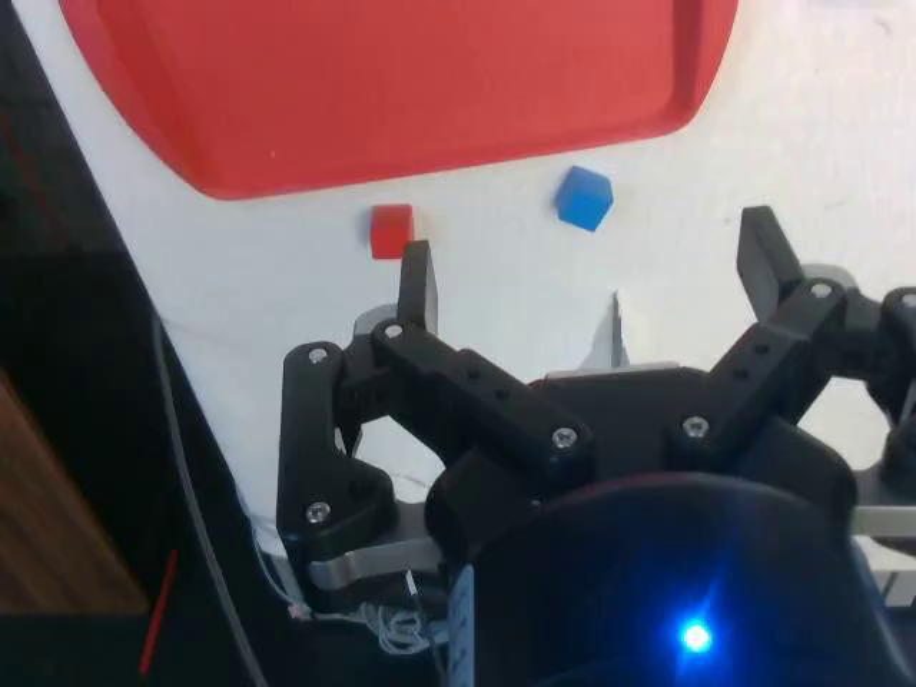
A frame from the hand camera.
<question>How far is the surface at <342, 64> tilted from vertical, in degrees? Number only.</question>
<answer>89</answer>
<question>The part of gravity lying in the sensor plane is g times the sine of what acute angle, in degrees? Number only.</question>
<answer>45</answer>
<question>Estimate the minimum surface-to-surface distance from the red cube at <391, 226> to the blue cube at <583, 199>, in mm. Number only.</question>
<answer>105</answer>
